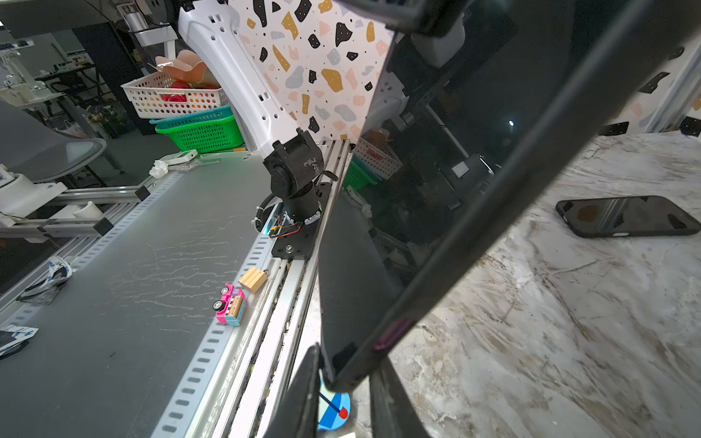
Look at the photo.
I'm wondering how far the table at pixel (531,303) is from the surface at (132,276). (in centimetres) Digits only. 61.9
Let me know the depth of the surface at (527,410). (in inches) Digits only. 9.3
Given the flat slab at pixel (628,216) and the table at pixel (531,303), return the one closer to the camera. table
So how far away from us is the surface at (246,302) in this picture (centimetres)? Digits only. 36.3
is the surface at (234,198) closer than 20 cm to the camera no
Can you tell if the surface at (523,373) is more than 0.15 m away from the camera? yes
